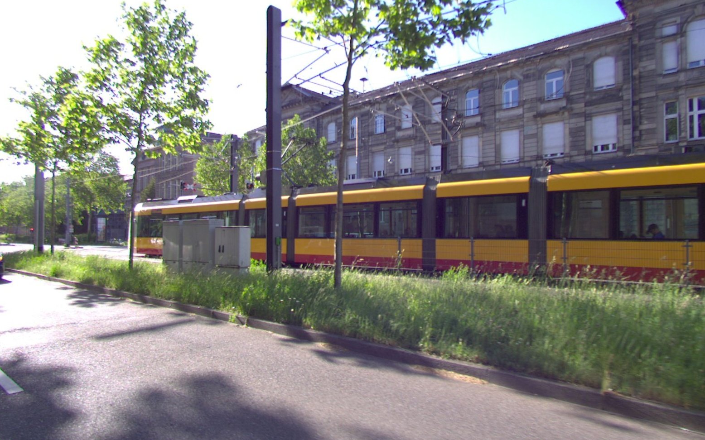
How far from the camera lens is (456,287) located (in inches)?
302

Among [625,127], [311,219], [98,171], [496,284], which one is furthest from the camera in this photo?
[98,171]

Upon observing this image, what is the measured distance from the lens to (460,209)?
1394 centimetres

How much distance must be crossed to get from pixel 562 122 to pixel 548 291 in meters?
32.1

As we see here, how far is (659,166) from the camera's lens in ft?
35.3

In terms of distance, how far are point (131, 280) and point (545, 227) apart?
10.7 meters

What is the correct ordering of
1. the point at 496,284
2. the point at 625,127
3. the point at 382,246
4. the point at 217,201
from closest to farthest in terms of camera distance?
the point at 496,284
the point at 382,246
the point at 217,201
the point at 625,127

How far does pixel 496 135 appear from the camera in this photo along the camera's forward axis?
38042 mm

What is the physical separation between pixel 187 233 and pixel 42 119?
35.5 ft

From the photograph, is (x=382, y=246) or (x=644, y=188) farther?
(x=382, y=246)

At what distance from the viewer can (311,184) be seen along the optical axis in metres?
18.4

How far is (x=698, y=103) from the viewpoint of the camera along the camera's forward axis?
28564mm

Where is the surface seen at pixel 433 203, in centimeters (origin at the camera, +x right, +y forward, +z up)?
(264, 1466, 52)

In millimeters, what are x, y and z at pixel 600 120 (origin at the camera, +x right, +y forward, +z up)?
(18067, 32982, 7045)

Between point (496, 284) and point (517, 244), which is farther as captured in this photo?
point (517, 244)

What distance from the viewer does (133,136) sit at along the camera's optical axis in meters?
13.8

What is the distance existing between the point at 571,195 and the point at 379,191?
20.6ft

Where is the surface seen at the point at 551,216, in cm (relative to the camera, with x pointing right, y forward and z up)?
(543, 1234, 11)

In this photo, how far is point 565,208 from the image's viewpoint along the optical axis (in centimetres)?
1213

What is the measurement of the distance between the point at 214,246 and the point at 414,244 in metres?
6.30

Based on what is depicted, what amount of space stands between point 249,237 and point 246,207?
896 centimetres

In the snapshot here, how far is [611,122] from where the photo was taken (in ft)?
107

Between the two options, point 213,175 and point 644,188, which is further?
point 213,175
